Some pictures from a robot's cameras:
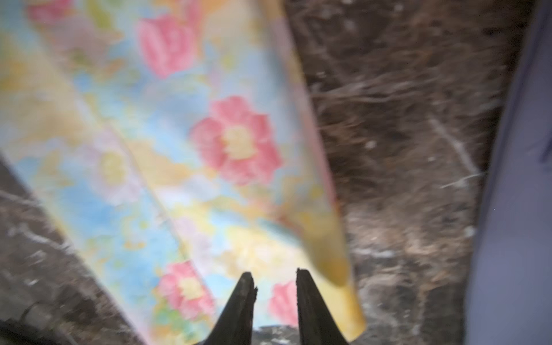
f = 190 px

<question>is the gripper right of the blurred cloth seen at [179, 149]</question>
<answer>yes</answer>
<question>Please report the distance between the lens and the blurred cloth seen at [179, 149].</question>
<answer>About 4.4 inches from the camera.</answer>
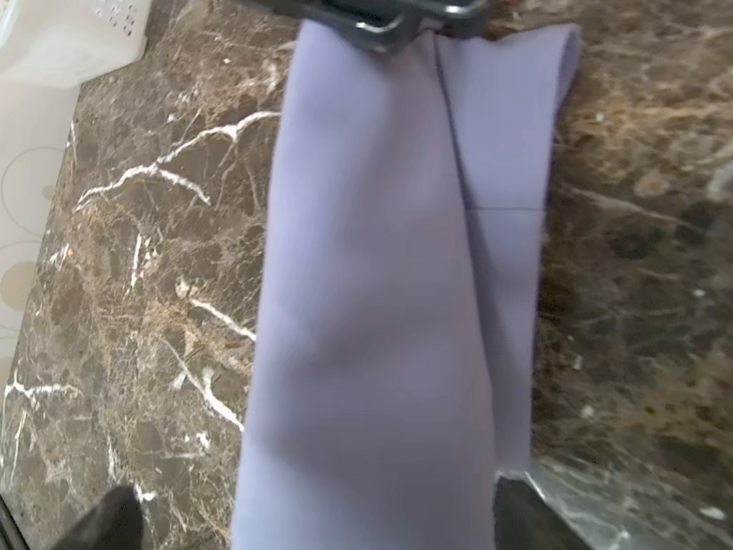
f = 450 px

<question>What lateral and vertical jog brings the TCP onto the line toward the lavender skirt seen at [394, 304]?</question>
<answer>0.8 inches to the right and 0.8 inches up should do it.</answer>
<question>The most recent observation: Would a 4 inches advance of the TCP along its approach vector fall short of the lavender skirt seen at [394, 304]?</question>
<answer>no</answer>
